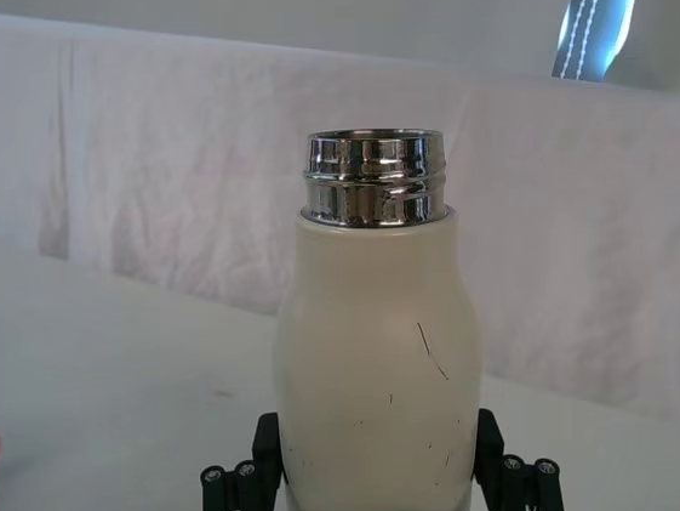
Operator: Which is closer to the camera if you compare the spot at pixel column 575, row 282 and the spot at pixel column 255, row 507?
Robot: the spot at pixel column 255, row 507
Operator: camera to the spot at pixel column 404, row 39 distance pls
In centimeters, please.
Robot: 76.1 cm
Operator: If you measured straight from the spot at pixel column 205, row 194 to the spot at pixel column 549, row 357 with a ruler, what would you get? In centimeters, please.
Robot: 47.4 cm
